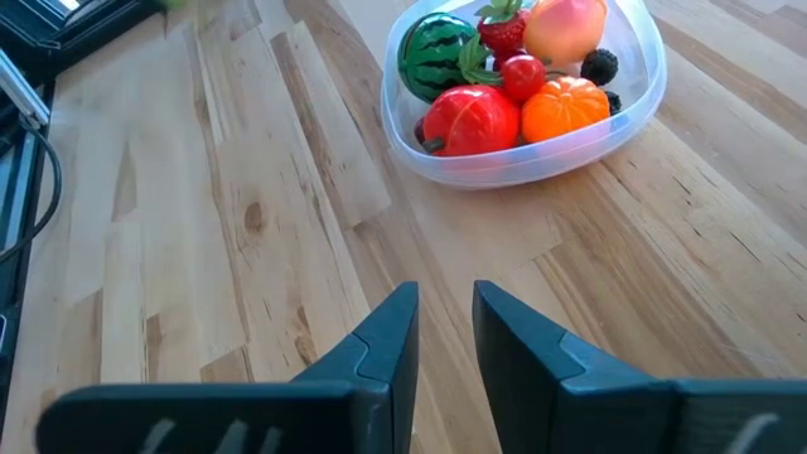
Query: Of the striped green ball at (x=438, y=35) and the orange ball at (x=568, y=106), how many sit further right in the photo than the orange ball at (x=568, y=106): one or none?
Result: None.
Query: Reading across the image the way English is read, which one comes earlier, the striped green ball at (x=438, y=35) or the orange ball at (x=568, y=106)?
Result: The striped green ball.
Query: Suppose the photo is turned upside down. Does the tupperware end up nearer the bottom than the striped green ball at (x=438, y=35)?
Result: No.
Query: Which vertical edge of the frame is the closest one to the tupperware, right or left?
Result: Right.
